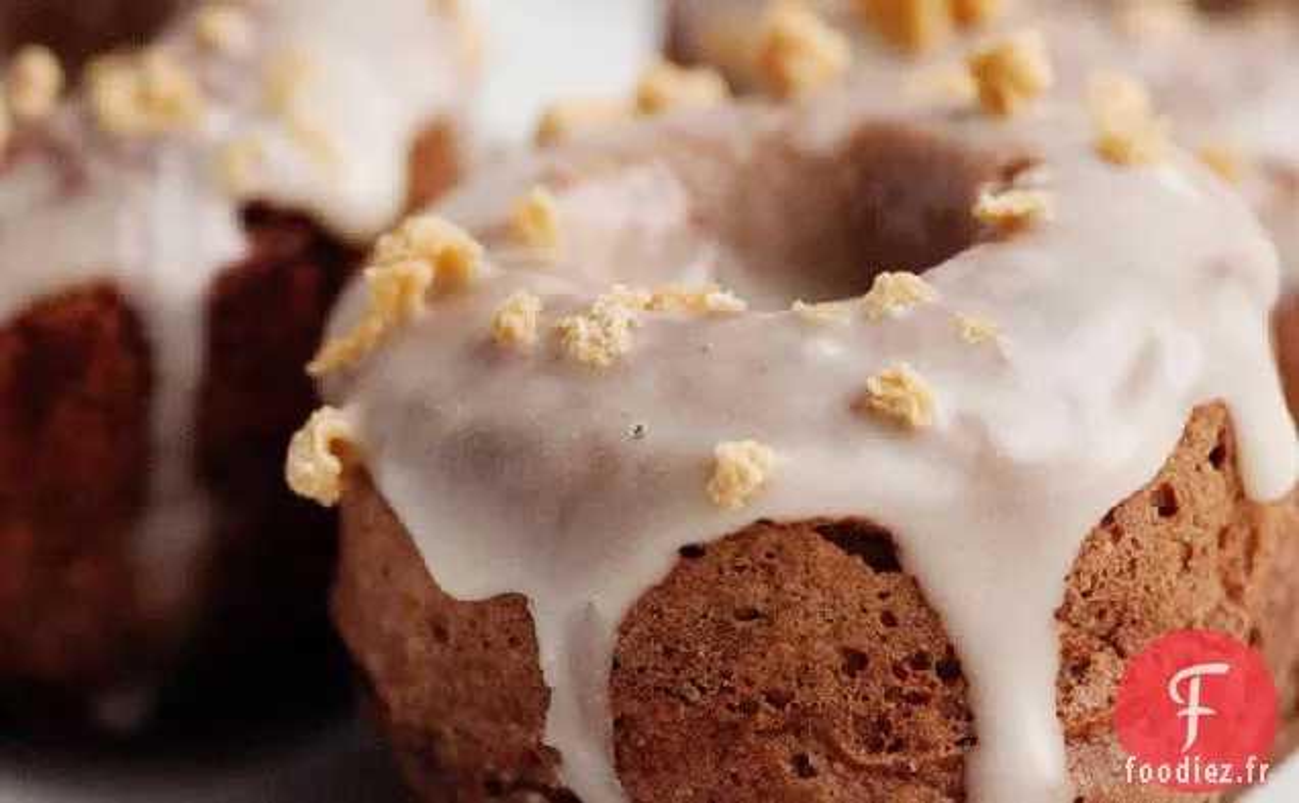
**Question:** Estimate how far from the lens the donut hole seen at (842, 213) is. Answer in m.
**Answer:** 0.224

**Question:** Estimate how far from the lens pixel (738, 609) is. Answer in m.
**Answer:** 0.188

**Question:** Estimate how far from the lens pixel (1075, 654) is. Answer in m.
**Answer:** 0.189

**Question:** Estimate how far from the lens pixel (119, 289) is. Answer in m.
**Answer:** 0.229

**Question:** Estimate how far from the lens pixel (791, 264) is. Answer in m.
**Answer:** 0.224

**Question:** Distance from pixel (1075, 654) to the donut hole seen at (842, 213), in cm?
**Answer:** 4.8

